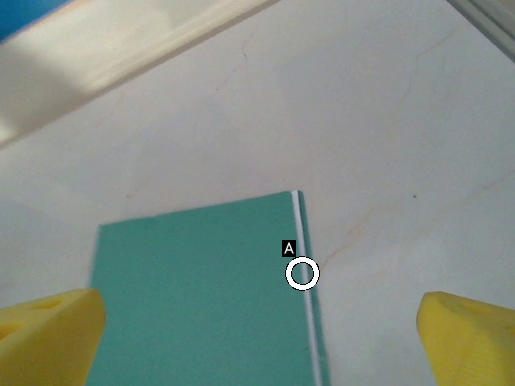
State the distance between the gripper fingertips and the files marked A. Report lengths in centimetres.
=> 19.8
